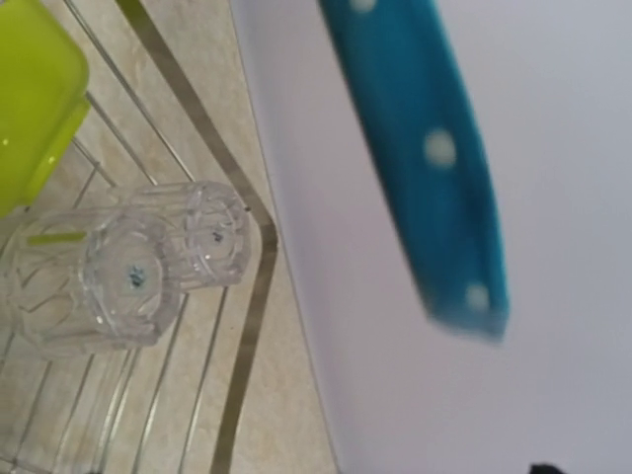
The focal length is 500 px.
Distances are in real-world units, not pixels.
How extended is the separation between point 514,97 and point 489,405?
440mm

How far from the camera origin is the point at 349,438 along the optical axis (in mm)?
803

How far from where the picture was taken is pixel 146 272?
239 mm

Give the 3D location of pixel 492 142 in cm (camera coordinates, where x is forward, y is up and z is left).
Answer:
(58.0, 11.3, -21.7)

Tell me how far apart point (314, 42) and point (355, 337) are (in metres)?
0.412

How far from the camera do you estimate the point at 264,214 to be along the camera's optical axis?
0.368m

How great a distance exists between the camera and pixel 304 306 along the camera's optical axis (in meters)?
0.739

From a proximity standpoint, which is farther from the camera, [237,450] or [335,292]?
[335,292]

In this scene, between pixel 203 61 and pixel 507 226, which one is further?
pixel 507 226

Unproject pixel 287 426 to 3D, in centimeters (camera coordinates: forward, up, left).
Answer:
(63.0, -24.5, 3.0)

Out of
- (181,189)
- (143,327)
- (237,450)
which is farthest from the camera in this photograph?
(237,450)

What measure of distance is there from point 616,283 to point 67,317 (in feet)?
2.070

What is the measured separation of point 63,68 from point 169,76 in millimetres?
92

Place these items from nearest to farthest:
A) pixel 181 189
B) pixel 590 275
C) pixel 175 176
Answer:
pixel 181 189
pixel 175 176
pixel 590 275

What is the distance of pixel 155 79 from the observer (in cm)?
43.4

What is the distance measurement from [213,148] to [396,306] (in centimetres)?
44.0

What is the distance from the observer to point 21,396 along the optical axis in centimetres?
27.6

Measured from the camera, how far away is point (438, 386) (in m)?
0.717

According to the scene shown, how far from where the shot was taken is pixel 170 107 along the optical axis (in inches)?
17.87

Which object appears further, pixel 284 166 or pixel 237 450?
pixel 284 166

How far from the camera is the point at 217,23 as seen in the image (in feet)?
1.797

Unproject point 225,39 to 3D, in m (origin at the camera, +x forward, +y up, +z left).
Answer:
(0.563, 0.231, 0.100)

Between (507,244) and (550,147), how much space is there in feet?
0.436
